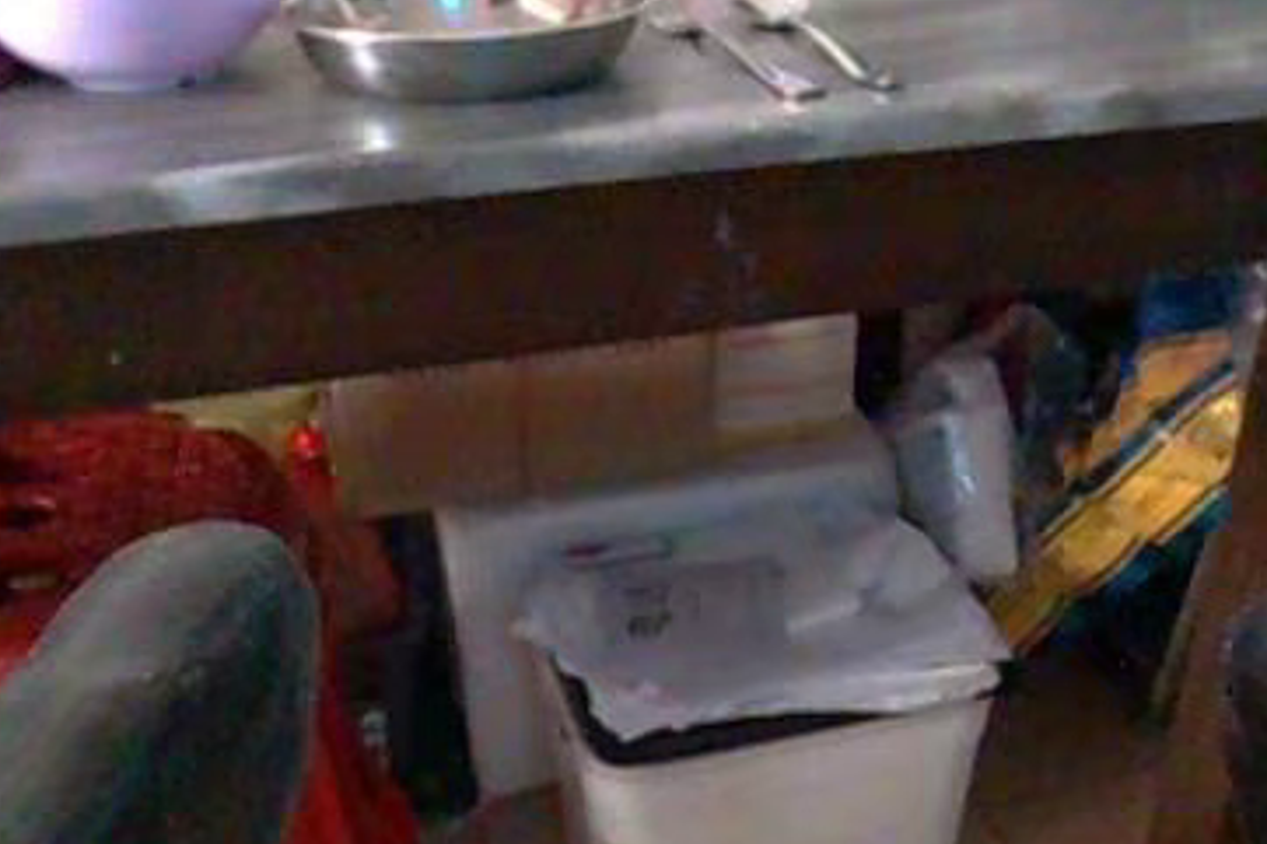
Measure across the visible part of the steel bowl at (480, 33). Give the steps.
Actual size ≈ 13.0 cm
Opposite edges: (299, 33), (631, 33)
Size in the image = 631 - 299 = 332 px
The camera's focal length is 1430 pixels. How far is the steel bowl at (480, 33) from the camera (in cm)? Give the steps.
Depth = focal length · actual size / size in the image = 1430 · 13.0 / 332 = 56.0 cm
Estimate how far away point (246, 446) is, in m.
0.862
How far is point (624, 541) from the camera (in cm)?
112.2
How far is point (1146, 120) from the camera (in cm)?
58.1
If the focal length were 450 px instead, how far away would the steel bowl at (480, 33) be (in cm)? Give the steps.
Depth = focal length · actual size / size in the image = 450 · 13.0 / 332 = 17.6 cm
